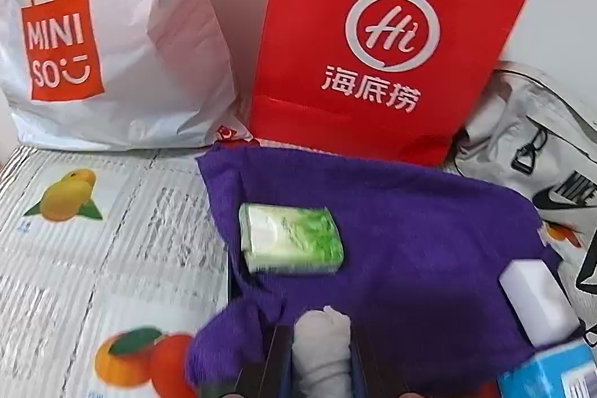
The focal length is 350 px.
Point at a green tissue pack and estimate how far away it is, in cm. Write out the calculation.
Position in the image: (291, 240)
Edge pixels: (240, 238), (341, 240)
Apparent size = √((341 − 240)² + (240 − 238)²) = 101 px
Physical size ≈ 7.8 cm
Depth = focal length × physical size ÷ apparent size = 350 × 7.8 ÷ 101 = 27.0 cm
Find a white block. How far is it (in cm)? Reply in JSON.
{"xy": [540, 302], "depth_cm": 26.8}
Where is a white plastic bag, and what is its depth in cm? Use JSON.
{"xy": [110, 2], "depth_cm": 15.9}
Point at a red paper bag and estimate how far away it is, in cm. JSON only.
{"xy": [382, 42], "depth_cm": 27.2}
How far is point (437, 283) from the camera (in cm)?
30.2
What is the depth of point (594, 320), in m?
0.34
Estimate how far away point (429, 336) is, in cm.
26.7
